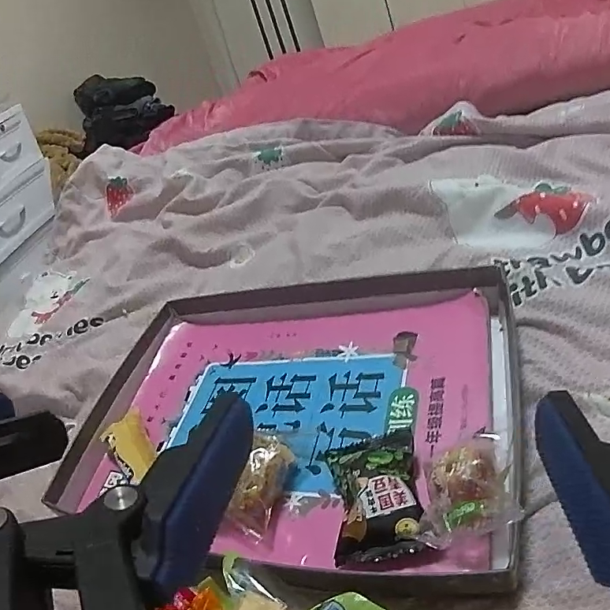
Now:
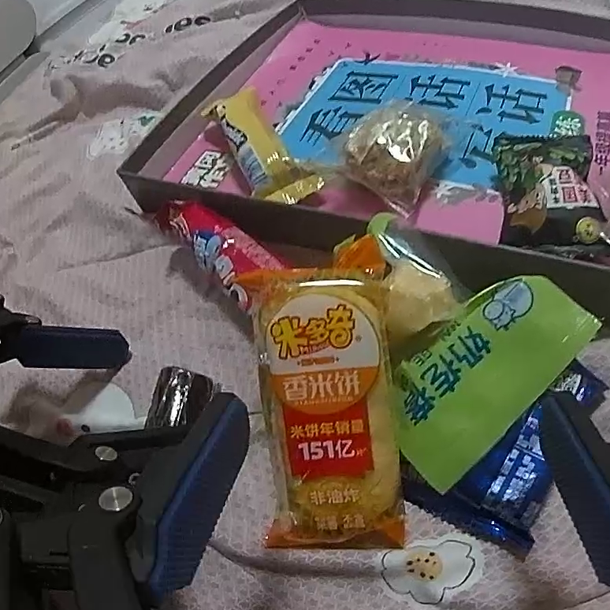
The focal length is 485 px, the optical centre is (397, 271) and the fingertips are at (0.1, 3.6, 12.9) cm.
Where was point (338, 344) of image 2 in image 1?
out of view
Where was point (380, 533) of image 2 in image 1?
out of view
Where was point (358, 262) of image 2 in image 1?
out of view
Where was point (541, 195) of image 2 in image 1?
[360, 508]
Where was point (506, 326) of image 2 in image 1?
out of view
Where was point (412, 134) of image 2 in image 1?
[256, 463]
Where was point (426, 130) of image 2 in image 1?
[268, 455]
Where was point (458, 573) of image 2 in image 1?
out of view
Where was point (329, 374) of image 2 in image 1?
out of view
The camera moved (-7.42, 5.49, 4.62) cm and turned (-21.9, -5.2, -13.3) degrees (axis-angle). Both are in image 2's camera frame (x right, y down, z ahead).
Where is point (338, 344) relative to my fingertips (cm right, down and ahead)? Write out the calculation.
Match in image 1: out of view, so can't triangulate
Depth ≈ 14.3 cm
Right of the camera = (x − centre x) × depth ÷ focal length = (338 − 397) × 14.3 ÷ 485 = -1.7 cm
Down from the camera = (y − centre y) × depth ÷ focal length = (344 − 271) × 14.3 ÷ 485 = 2.2 cm
Offset = (right, down, depth) − fingertips = (-1.7, 2.2, 14.3) − (0.1, 3.6, 12.9) = (-1.8, -1.4, 1.4) cm
Would the fingertips close on that exact spot? no
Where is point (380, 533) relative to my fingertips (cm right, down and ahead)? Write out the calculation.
Match in image 1: out of view, so can't triangulate
Depth ≈ 14.0 cm
Right of the camera ≈ -0.6 cm
Down from the camera ≈ 8.4 cm
Offset = (right, down, depth) − fingertips = (-0.6, 8.4, 14.0) − (0.1, 3.6, 12.9) = (-0.7, 4.8, 1.1) cm
Would the fingertips close on that exact spot? no
